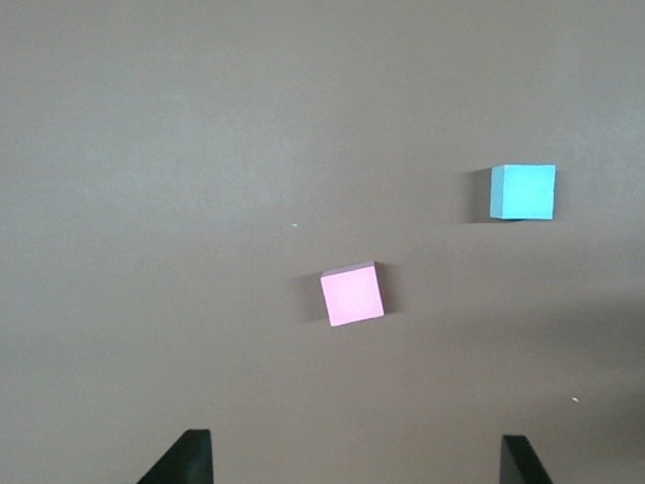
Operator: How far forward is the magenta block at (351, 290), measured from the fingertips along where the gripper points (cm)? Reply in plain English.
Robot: Only counting the approach direction, the magenta block at (351, 290) is forward of the fingertip plane by 40.8 centimeters.
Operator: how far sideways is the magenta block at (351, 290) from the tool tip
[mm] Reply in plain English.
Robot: The TCP must translate sideways to align with the magenta block at (351, 290), by 32 millimeters to the left.
